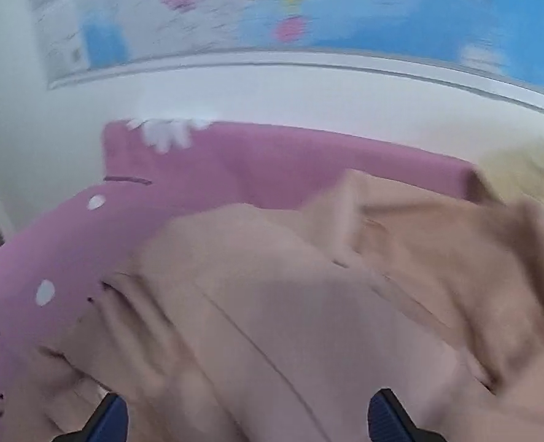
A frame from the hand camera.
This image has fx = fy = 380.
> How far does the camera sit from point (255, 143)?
about 18.0 inches
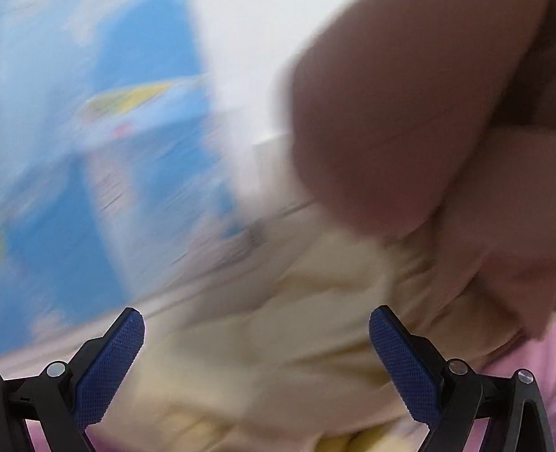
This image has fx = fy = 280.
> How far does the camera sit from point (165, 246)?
about 9.8 inches
